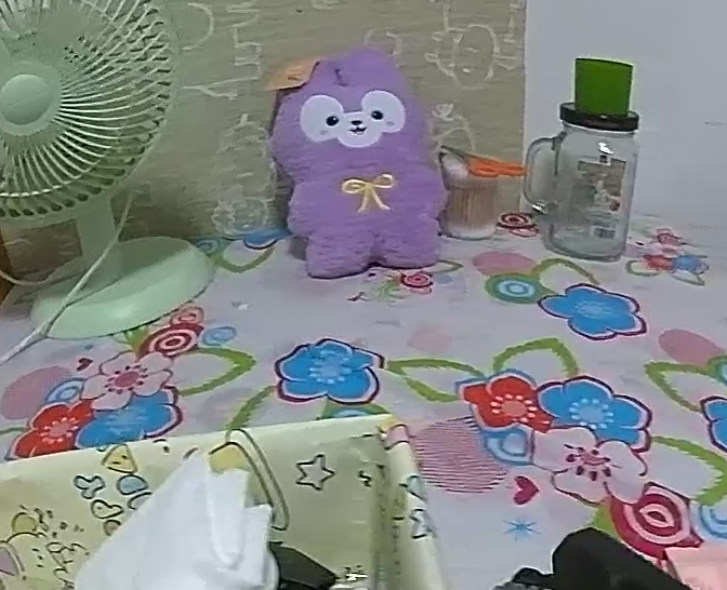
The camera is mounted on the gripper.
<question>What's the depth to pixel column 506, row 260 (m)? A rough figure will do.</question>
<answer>The camera is 0.60 meters from pixel column 506, row 260.</answer>
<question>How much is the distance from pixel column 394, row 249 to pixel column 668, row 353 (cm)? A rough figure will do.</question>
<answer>24 centimeters</answer>
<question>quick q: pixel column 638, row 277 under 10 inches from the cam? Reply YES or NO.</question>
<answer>NO</answer>
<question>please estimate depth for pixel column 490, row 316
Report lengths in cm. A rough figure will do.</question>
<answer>About 51 centimeters.</answer>
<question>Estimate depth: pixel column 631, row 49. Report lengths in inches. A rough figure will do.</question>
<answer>26 inches, roughly.</answer>
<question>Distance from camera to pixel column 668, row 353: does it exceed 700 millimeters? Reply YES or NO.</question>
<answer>NO</answer>
